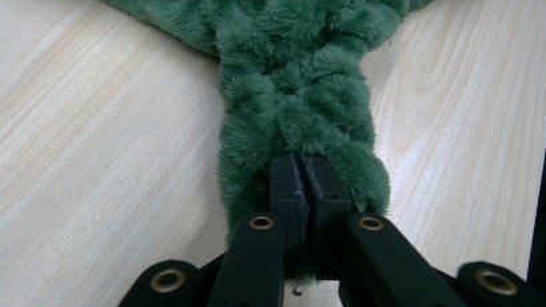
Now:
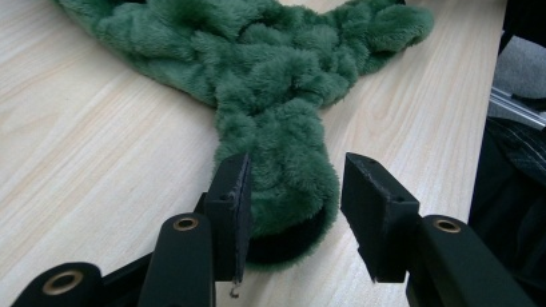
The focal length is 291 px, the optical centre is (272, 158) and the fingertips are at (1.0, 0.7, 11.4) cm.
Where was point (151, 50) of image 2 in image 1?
out of view
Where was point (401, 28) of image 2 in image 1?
out of view
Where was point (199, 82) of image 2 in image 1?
[192, 21]
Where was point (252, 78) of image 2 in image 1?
[269, 16]
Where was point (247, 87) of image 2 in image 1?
[261, 31]
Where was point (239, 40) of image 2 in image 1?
out of view
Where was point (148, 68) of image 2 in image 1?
out of view
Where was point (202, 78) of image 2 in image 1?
[195, 15]
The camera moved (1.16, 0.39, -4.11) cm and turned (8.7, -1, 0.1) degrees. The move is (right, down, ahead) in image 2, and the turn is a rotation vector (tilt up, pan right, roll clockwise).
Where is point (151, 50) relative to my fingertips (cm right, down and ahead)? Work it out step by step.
Same point in image 1: out of view, so can't triangulate
Depth: about 17.6 cm
Right of the camera: about -7.4 cm
Down from the camera: about -6.7 cm
Offset = (right, down, depth) - fingertips = (-7.4, -6.7, 17.6) - (1.0, 0.7, 11.4) = (-8.4, -7.4, 6.2) cm
Is that point where the fingertips would close? no
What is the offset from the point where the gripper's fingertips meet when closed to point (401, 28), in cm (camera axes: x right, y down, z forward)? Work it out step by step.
Same point in image 1: out of view, so can't triangulate
Depth: about 19.7 cm
Right of the camera = (x - centre x) * depth / focal length = (401 - 272) * 19.7 / 291 = 8.7 cm
Down from the camera = (y - centre y) * depth / focal length = (28 - 158) * 19.7 / 291 = -8.8 cm
Offset = (right, down, depth) - fingertips = (8.7, -8.8, 19.7) - (1.0, 0.7, 11.4) = (7.7, -9.5, 8.3) cm
Is that point where the fingertips would close? no
